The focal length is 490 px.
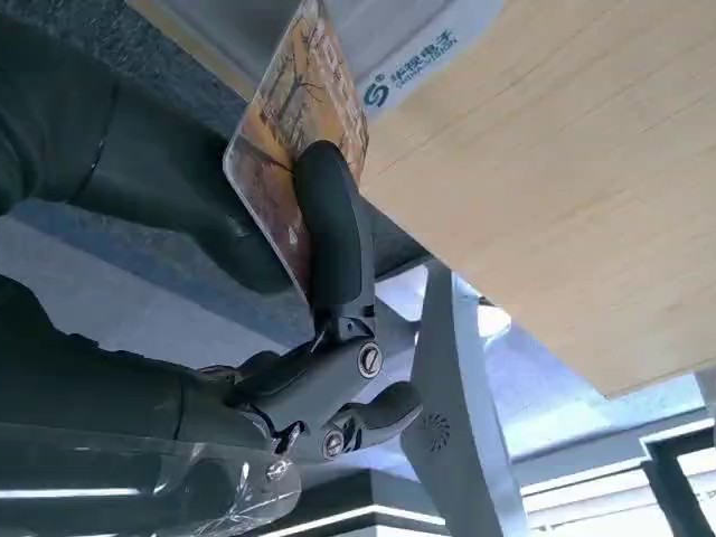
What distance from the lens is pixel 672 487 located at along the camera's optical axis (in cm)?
326.9

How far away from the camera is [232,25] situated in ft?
0.529

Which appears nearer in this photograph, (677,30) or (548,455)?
(677,30)

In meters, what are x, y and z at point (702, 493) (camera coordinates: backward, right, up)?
(-3.245, 2.247, -1.479)

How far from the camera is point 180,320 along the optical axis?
5.615 feet

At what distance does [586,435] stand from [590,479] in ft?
1.621

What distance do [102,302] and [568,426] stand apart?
2890 millimetres

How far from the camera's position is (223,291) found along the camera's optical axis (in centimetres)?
160.6

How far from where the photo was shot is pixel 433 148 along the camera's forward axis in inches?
9.01

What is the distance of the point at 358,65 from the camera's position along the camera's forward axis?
0.164 m

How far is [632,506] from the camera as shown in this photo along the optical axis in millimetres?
3434

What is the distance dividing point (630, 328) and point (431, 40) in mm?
328

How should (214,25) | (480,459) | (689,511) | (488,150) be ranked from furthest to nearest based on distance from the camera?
(689,511), (480,459), (488,150), (214,25)

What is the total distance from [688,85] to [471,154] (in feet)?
0.313

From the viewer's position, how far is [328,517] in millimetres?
3423

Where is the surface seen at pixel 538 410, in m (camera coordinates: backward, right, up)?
(-2.879, 1.055, -0.832)

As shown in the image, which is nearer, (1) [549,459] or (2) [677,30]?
(2) [677,30]
